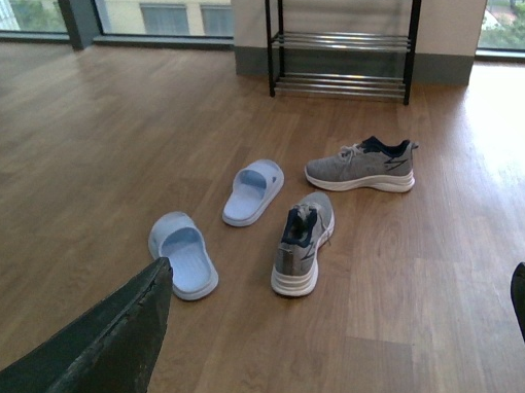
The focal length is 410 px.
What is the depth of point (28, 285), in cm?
75.4
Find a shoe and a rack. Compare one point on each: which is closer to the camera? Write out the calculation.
Shoe: at (366, 165), depth ≈ 96.1 cm
Rack: at (394, 87), depth ≈ 159.7 cm
Compare the depths: 96.1 < 159.7
Answer: shoe
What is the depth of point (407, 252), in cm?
83.6
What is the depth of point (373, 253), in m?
0.83
